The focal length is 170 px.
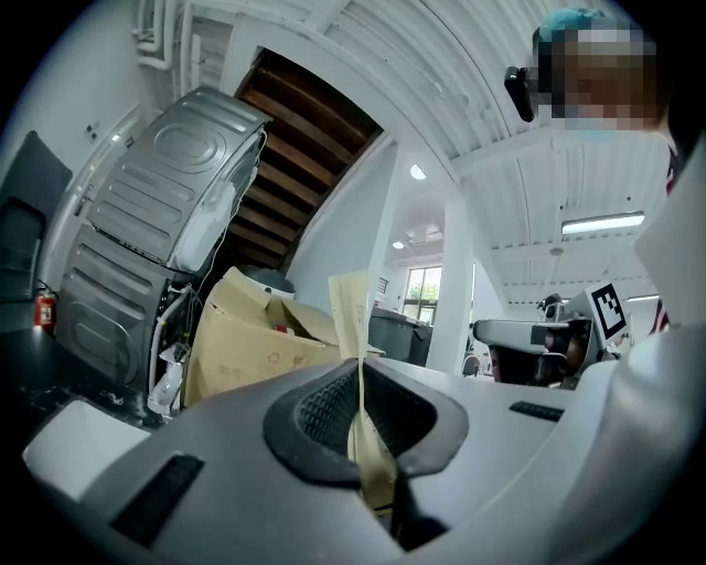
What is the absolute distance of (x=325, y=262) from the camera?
52.47 inches

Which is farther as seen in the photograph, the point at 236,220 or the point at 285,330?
the point at 236,220

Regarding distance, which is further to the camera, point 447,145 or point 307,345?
point 447,145

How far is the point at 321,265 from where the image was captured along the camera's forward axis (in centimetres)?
139.1

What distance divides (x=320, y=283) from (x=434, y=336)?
1023 mm

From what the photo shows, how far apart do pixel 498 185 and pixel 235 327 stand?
245.3cm

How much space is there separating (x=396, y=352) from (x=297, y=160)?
5.998ft

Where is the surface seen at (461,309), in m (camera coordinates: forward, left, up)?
(1.175, -0.840, -0.239)

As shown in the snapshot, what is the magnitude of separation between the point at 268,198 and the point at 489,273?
3.853m

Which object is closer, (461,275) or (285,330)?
(285,330)

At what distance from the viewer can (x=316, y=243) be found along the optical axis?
1.742m

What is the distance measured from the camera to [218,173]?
1.613ft

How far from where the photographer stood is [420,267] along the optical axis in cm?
488.9

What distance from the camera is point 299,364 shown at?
396 mm

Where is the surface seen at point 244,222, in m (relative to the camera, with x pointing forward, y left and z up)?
(1.717, 1.324, 0.681)

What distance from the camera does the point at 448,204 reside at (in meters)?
1.597

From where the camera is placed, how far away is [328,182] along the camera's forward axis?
1.498 m
